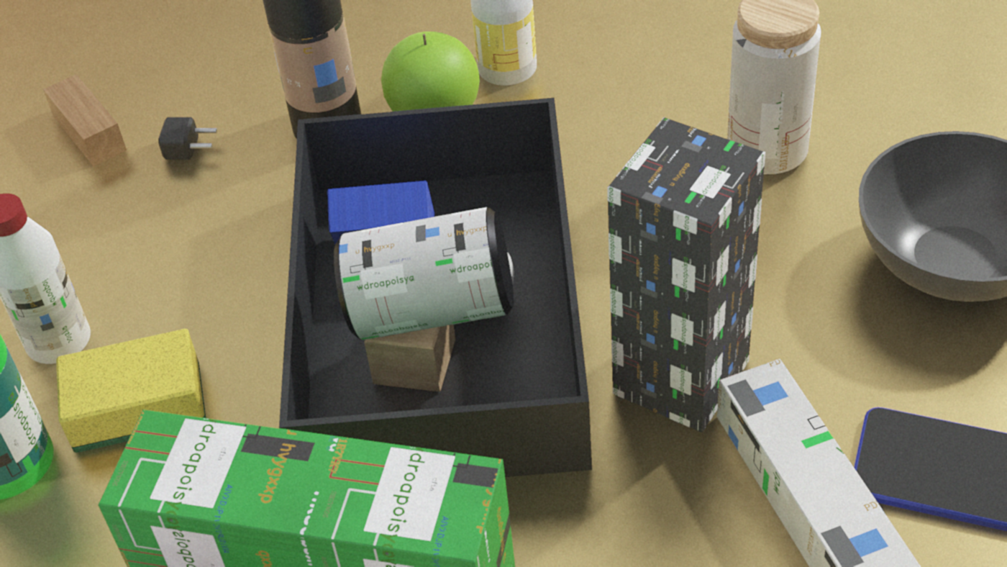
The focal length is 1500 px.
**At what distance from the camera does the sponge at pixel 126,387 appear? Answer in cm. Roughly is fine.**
Roughly 105 cm.

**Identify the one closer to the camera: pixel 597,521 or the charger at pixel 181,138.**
Pixel 597,521.

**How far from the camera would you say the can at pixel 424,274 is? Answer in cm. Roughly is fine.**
Roughly 99 cm.

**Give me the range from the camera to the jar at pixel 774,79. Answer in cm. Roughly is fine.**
Roughly 112 cm.

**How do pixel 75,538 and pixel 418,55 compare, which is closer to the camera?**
Pixel 75,538.

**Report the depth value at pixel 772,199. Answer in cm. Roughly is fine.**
Roughly 118 cm.

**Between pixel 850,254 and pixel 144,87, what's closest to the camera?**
Pixel 850,254.

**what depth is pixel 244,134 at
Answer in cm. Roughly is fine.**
Roughly 128 cm.

